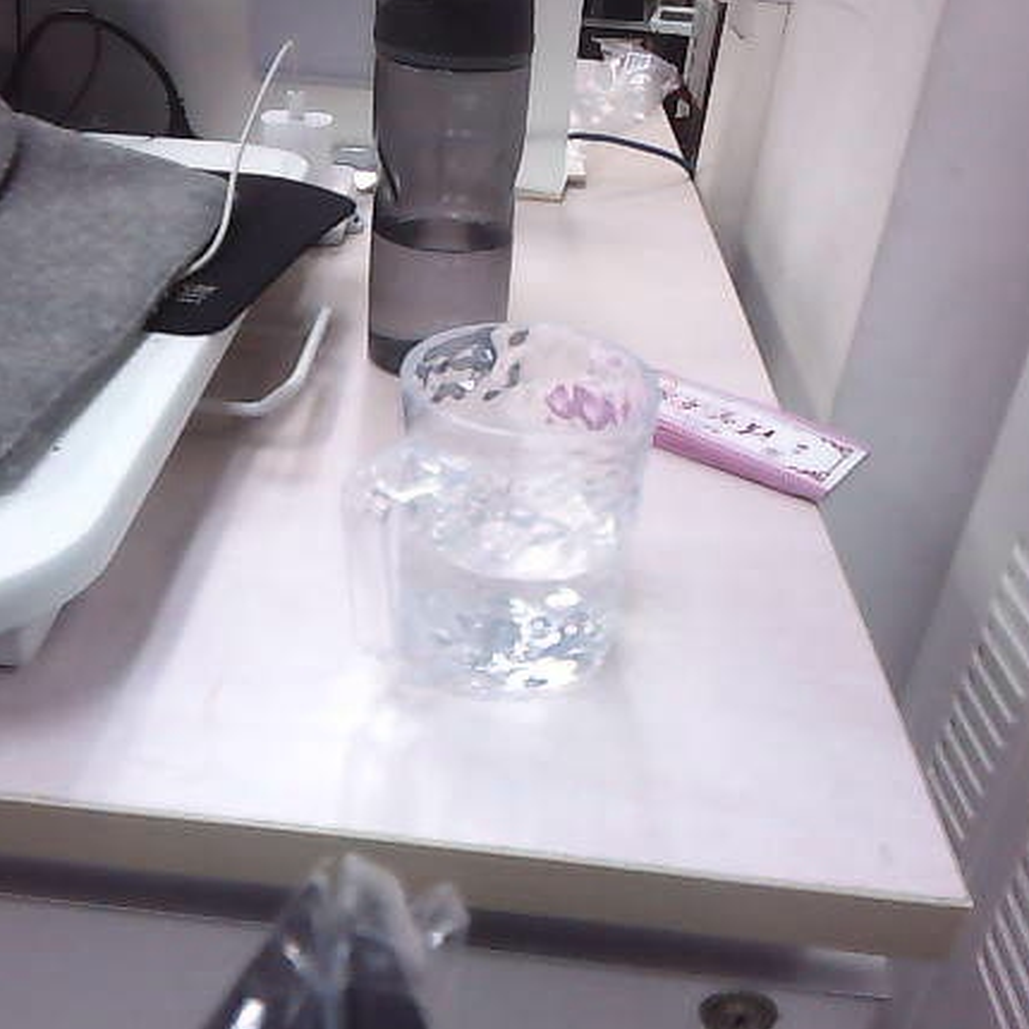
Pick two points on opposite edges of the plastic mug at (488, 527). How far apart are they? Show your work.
Real size ≈ 12.4 cm
Opposite edges: (460, 694), (523, 326)
Apparent size = sqrt((523 - 460)^2 + (694 - 326)^2) = 373 px
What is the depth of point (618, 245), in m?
0.73
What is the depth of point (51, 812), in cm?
30.5
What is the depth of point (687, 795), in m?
0.32
